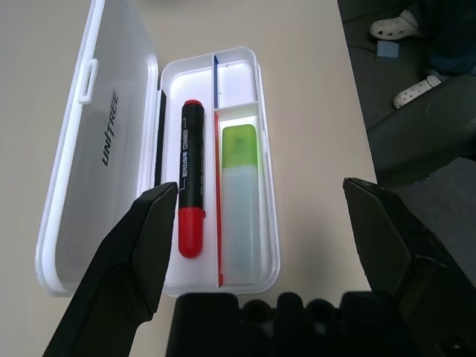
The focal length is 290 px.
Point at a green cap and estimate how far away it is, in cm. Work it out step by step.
Location: (240, 148)
Edge pixels: (222, 146), (256, 146)
Apparent size = 256 - 222 = 34 px
Physical size ≈ 2.6 cm
Depth = focal length * physical size / apparent size = 290 * 2.6 / 34 = 22.2 cm
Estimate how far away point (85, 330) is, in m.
0.064
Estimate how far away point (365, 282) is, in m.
0.179
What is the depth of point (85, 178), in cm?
14.4
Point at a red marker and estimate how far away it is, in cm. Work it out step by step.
Location: (190, 181)
Edge pixels: (179, 178), (202, 178)
Apparent size = 202 - 179 = 23 px
Physical size ≈ 1.7 cm
Depth = focal length * physical size / apparent size = 290 * 1.7 / 23 = 21.4 cm
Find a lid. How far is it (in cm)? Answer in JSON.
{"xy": [105, 160], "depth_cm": 16.5}
